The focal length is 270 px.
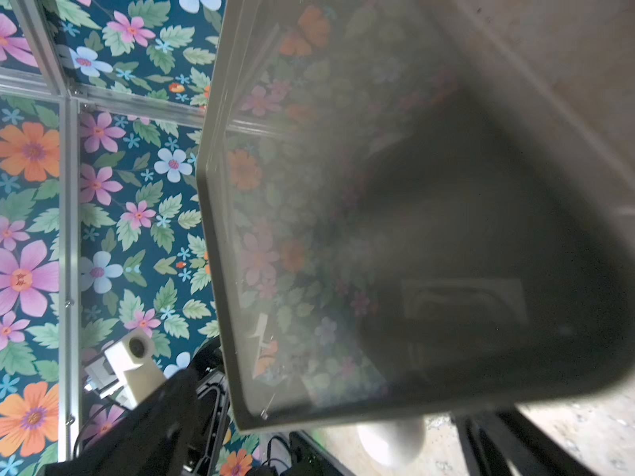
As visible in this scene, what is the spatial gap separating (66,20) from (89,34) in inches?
1.39

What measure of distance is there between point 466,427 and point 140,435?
0.255ft

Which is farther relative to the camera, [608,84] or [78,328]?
[78,328]

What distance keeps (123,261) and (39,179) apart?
0.240 metres

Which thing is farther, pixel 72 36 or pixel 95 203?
pixel 95 203

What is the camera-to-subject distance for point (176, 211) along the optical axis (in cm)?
74.8

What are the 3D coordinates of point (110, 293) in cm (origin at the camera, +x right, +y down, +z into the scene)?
(-49.9, 12.4, 64.2)

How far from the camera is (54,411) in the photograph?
56.4cm

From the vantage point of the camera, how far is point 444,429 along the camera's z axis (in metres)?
0.066

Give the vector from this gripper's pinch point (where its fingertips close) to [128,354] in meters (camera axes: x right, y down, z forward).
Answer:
(-0.182, 0.056, 0.160)

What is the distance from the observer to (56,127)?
62.5 centimetres

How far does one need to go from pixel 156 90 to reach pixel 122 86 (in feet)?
0.249

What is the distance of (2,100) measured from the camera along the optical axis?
577mm

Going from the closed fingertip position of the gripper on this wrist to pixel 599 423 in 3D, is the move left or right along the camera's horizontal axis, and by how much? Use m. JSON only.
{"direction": "right", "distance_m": 0.201}

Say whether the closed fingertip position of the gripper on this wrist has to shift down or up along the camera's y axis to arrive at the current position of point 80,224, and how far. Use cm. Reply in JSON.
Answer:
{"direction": "up", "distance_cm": 7.8}

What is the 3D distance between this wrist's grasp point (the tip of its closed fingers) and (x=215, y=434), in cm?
3.6

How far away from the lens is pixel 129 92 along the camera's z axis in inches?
27.07

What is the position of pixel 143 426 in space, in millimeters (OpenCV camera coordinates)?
(-42, 42, 64)

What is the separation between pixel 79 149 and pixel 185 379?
2.657ft

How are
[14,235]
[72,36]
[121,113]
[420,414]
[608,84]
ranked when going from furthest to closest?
[121,113] → [14,235] → [72,36] → [608,84] → [420,414]

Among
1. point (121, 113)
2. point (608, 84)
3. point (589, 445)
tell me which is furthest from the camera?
point (121, 113)

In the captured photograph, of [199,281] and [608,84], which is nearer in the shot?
[608,84]

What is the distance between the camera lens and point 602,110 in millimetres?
181

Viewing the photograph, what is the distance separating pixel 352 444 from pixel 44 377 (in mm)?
647

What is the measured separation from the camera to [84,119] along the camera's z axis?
0.662 meters

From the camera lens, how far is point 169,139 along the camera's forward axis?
0.766 m

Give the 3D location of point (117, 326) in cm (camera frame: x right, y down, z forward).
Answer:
(-47.9, 19.7, 63.9)
